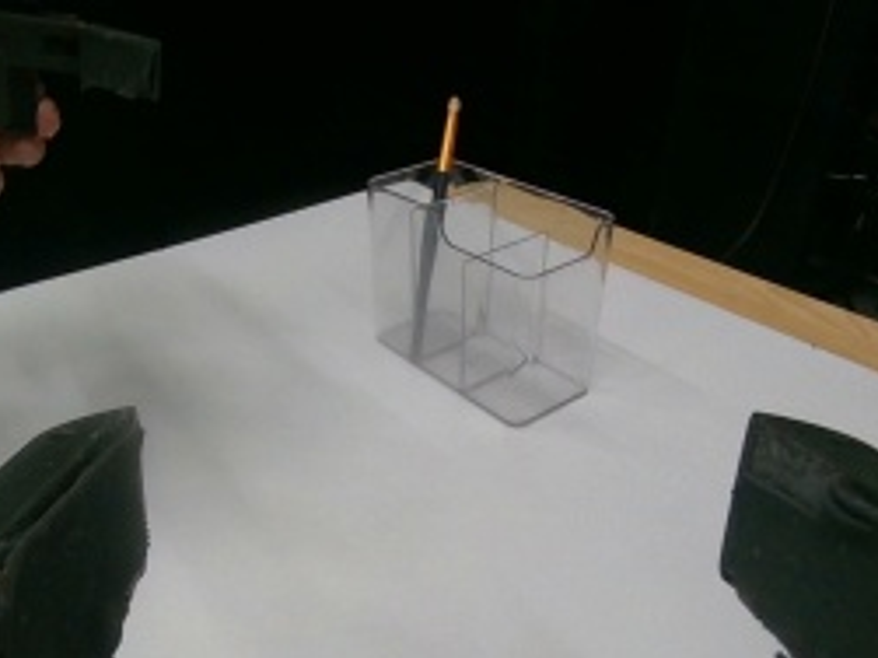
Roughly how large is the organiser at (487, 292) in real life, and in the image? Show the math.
Actual span ≈ 12.0 cm
Edge pixels: (461, 391), (497, 177)
Span in the image = √((497 - 461)² + (391 - 177)²) = 217 px
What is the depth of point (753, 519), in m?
0.088
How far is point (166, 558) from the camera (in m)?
0.337
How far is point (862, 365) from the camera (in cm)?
45.4
